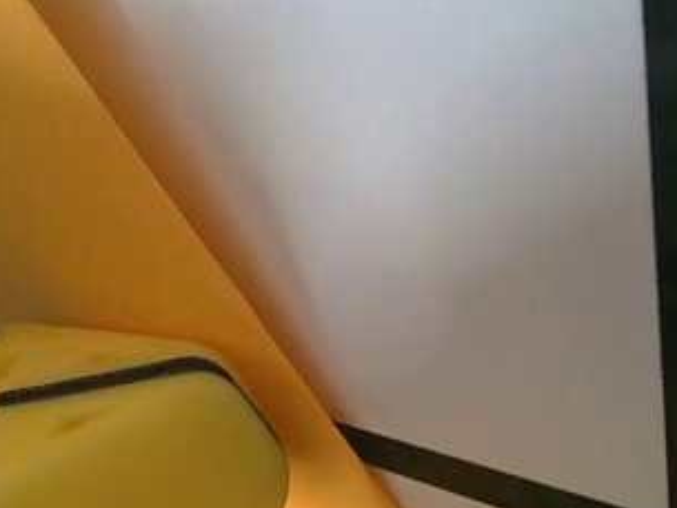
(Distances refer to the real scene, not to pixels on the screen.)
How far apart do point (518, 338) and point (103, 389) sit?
4.0 centimetres

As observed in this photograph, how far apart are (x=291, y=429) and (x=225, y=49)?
0.130 ft

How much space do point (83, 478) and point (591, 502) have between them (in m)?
0.042

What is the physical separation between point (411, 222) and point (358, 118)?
1.0 centimetres

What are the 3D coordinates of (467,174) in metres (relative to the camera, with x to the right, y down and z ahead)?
(0.010, -0.006, 0.070)

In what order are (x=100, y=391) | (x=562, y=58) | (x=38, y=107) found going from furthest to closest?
1. (x=38, y=107)
2. (x=100, y=391)
3. (x=562, y=58)

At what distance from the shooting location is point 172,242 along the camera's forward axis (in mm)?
97

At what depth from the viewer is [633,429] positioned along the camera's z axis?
2.53 inches

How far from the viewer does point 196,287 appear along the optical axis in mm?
96

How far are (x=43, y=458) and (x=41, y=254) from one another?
0.047m

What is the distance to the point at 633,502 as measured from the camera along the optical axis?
0.217 feet

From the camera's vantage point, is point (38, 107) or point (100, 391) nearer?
point (100, 391)

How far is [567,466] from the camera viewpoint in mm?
70

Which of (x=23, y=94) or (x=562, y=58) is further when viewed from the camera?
(x=23, y=94)

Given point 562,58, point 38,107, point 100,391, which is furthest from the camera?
point 38,107

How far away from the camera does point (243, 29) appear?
0.085 m

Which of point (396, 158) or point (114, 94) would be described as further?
point (114, 94)

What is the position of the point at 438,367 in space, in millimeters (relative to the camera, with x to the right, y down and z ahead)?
(9, 10, 78)

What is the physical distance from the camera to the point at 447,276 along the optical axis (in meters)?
0.074

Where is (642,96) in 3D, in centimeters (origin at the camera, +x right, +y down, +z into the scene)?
(2.0, -1.0, 5.7)

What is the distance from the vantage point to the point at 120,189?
0.327 ft

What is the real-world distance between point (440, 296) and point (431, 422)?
1.3 cm

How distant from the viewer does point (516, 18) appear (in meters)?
0.063
